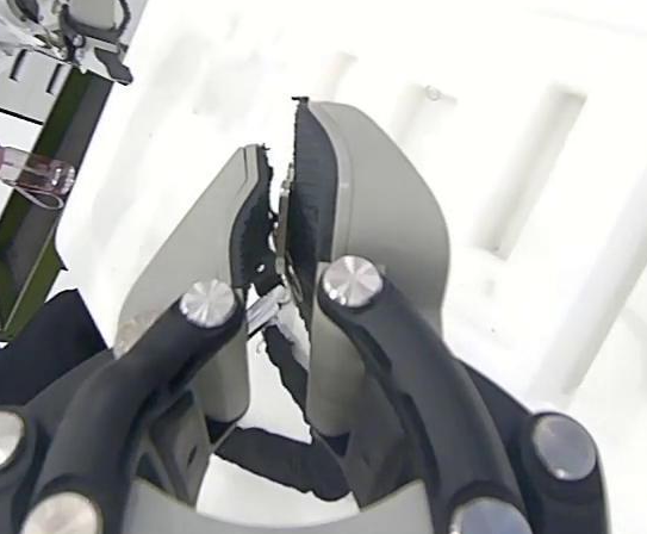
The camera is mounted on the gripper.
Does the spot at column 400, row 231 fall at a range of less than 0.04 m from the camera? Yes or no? No
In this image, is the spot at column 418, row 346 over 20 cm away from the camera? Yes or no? No
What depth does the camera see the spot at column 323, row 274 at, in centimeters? 9.2 cm
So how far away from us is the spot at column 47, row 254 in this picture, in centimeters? 114.2 cm
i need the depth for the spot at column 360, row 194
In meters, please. 0.101 m
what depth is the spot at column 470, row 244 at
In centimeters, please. 33.2 cm
